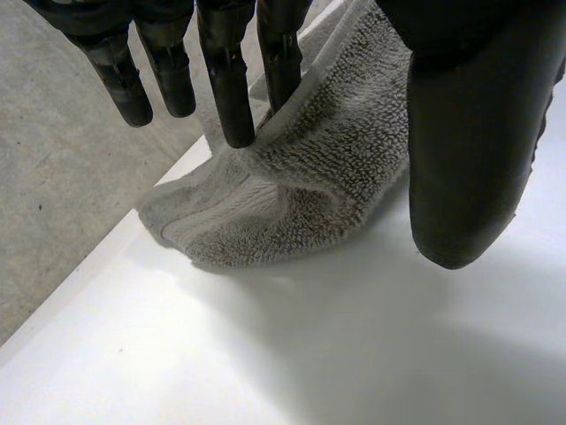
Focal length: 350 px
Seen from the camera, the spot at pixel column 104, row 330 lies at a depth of 27.3 cm.
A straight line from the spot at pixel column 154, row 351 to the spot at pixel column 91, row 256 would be 40.4 cm long.
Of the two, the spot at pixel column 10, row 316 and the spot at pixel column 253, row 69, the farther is the spot at pixel column 253, row 69.
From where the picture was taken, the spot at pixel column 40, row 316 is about 48.8 cm away.
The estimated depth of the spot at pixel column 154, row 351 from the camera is 21.1 cm.
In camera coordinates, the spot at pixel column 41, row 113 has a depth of 52.0 cm.
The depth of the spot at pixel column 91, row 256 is 54.6 cm.
